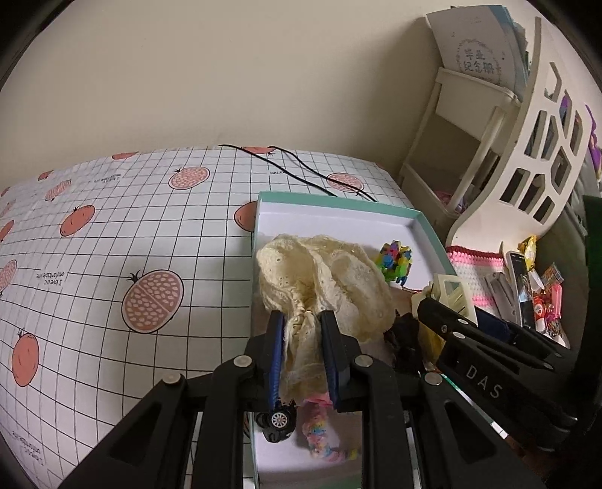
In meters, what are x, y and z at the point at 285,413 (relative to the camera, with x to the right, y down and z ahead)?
(-0.009, 0.094, 0.118)

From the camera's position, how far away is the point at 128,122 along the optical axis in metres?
0.33

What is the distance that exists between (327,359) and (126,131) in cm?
56.5

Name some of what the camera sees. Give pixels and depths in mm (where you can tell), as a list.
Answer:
- booklet (478, 49)
- pomegranate-print tablecloth (113, 241): 212 mm
- white shelf (527, 124)
- cream lace scrunchie (324, 278)

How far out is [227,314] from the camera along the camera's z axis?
0.628 feet

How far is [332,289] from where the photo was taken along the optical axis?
11.6 centimetres

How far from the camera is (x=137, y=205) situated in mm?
258

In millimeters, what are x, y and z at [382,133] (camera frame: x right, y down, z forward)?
(191, -291, 458)

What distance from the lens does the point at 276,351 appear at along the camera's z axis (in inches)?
3.25

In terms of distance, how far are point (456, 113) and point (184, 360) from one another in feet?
1.89

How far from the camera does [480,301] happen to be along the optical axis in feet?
0.88

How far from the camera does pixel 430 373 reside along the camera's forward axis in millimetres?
64

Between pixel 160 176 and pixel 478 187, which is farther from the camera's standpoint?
pixel 478 187

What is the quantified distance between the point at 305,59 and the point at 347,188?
0.902ft

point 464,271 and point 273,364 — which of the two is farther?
point 464,271

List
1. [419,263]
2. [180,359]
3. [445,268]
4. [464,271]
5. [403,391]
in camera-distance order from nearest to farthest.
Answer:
[403,391]
[180,359]
[445,268]
[419,263]
[464,271]

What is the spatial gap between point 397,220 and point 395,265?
0.379 feet

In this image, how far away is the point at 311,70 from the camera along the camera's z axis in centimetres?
33.8
